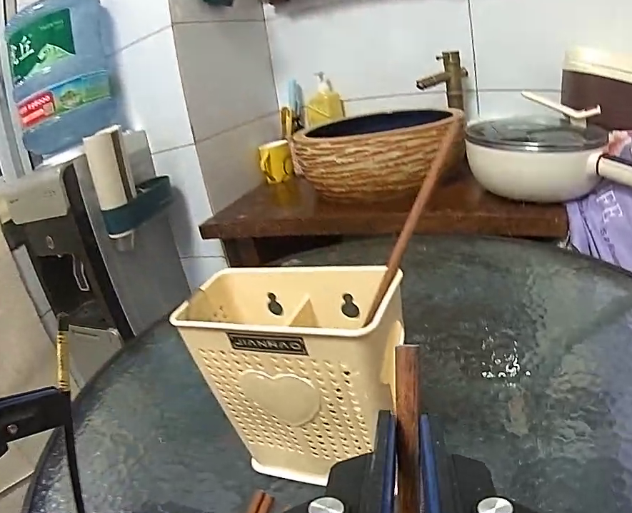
Operator: Farther one, pixel (627, 11) or the brown chopstick at (406, 404)?
Robot: pixel (627, 11)
Operator: Depth reading at pixel (380, 102)? (in cm) A rough figure will do. Number only.
Robot: 119
Operator: I want to know how far pixel (582, 256) is from the camera. (in cm) A rough figure will do. Number only.
Robot: 54
Operator: Which is farther from the spot the photo was taken from, pixel (104, 404) or pixel (598, 150)?
Robot: pixel (598, 150)
Operator: Find the real distance, not the image one, between the brown chopstick at (406, 404) and pixel (582, 256). (in cm) A rough figure will do. Number only.
Robot: 55
Operator: Could you check which is nearer to the camera, pixel (181, 24) or pixel (121, 372)?
Robot: pixel (121, 372)
